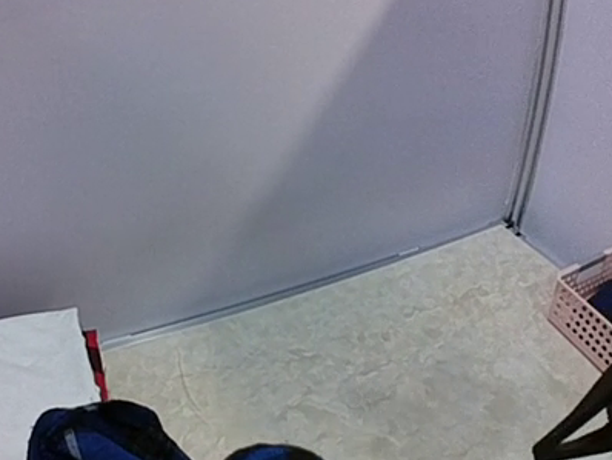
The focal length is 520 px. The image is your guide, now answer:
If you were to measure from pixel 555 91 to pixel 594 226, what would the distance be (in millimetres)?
258

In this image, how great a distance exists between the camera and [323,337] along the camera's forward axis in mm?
755

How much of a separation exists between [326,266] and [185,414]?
351mm

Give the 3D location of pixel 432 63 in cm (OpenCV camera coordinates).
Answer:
(19.8, -25.0, 75.7)

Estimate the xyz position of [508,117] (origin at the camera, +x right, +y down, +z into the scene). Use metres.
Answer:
(0.375, -0.201, 0.902)

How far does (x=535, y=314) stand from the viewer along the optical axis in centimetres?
79.9

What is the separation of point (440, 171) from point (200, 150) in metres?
0.435

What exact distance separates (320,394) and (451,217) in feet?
1.491

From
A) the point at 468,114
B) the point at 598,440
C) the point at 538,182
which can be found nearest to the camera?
the point at 598,440

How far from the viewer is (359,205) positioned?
2.734ft

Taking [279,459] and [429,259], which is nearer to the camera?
[279,459]

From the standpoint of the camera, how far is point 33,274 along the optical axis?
624 millimetres

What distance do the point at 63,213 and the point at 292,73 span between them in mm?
344

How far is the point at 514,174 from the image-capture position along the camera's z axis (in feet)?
3.270

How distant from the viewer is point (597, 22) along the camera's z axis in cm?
75.6

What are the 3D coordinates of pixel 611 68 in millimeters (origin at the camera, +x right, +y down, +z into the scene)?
(526, -265, 763)

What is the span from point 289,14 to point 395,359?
48.4 cm

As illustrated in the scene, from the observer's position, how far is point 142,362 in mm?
697

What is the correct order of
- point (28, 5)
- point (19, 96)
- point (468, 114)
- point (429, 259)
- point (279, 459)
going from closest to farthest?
1. point (279, 459)
2. point (28, 5)
3. point (19, 96)
4. point (468, 114)
5. point (429, 259)

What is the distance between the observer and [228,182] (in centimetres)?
69.7

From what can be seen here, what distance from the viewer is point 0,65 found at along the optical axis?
18.77 inches

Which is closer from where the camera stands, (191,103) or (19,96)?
(19,96)

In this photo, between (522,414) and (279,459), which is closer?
(279,459)
